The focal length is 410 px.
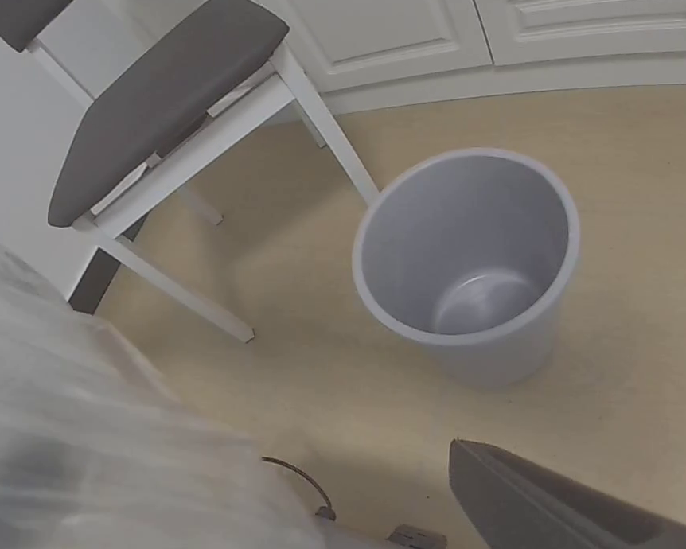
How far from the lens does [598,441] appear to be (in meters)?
0.464

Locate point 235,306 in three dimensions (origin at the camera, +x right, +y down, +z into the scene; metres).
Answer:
(-0.219, 0.069, 0.837)

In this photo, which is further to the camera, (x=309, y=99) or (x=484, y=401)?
(x=484, y=401)

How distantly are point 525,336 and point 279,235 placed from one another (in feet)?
2.000

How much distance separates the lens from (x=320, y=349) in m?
0.703

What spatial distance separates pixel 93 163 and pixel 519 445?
0.650 m

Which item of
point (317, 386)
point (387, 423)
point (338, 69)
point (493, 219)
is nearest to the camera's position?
point (493, 219)

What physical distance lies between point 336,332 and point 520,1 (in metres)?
0.633

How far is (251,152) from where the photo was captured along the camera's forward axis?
110.2 centimetres

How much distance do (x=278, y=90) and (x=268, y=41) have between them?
0.068m

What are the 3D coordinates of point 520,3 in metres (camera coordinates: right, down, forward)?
(0.313, -0.432, 0.593)

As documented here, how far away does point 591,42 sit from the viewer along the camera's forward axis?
60.9cm

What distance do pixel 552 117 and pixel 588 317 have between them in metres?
0.387

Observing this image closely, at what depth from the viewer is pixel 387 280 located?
1.646 feet

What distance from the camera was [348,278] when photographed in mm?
750

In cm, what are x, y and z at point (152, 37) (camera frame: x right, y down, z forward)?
(-46.8, -61.1, 87.9)

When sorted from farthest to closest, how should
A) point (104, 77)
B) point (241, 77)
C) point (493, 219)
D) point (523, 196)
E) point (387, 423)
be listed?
point (104, 77) → point (387, 423) → point (493, 219) → point (523, 196) → point (241, 77)

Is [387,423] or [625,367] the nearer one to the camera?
[625,367]

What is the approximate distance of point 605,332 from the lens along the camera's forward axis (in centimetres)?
52.2

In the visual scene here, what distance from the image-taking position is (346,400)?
0.636 m

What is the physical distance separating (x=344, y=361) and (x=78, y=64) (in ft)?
3.482

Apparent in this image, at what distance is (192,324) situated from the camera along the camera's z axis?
0.869 metres

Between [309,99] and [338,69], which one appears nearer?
[309,99]
